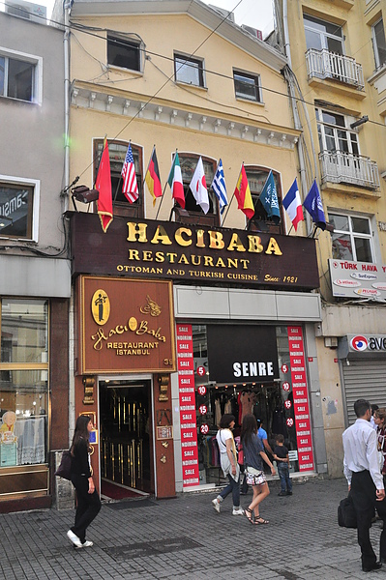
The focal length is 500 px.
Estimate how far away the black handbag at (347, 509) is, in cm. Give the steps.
Edge pixels: (348, 493), (351, 528)
True size ≈ 41.2 cm
Size in pixels = √((351 - 348)² + (528 - 493)²) = 35 px
Distance = focal length · true size / size in pixels = 500 · 41.2 / 35 = 588.6 cm
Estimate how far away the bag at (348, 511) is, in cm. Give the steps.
Edge pixels: (348, 493), (351, 528)
True size ≈ 41.2 cm
Size in pixels = √((351 - 348)² + (528 - 493)²) = 35 px
Distance = focal length · true size / size in pixels = 500 · 41.2 / 35 = 588.6 cm
